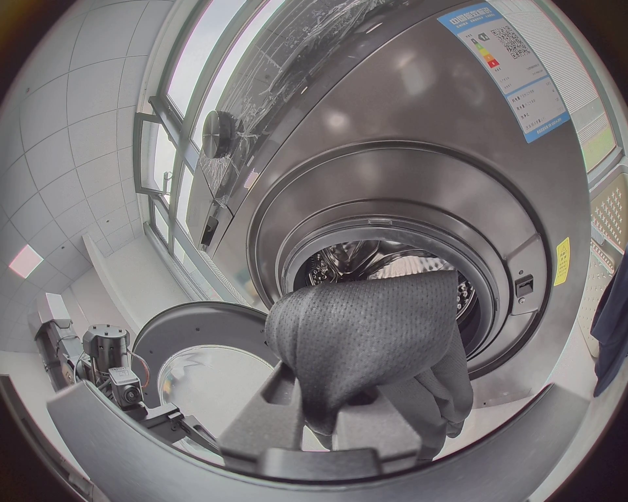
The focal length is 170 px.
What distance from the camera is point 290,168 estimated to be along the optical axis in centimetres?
15.8

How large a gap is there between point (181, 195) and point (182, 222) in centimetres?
55.1

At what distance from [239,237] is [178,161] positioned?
2.058 m

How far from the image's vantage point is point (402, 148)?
0.109 metres

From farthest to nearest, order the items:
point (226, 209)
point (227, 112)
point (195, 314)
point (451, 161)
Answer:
1. point (195, 314)
2. point (226, 209)
3. point (227, 112)
4. point (451, 161)

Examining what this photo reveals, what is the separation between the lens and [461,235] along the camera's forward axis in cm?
12.4

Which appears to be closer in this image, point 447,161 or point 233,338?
point 447,161

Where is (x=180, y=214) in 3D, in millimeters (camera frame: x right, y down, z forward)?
(-1948, -523, 2045)

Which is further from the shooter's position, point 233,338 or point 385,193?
point 233,338

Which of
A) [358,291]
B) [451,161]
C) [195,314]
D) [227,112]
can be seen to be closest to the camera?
[358,291]

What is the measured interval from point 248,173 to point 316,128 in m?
0.099

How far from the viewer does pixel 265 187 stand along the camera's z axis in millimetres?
186

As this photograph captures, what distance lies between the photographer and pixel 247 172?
18.3 centimetres

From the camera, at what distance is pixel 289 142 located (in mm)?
143

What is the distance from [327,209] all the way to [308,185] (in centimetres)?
3.2

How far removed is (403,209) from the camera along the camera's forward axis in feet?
0.461

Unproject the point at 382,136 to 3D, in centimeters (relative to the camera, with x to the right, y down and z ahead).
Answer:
(5.2, -8.7, 10.9)

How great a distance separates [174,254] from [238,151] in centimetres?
411.4

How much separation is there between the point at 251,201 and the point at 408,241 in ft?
0.617

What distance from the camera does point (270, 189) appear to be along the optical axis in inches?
7.25

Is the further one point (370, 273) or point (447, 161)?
point (370, 273)

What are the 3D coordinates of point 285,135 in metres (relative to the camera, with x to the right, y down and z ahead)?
(-0.027, -0.108, 0.139)

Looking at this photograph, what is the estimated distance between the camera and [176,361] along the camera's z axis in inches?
9.73
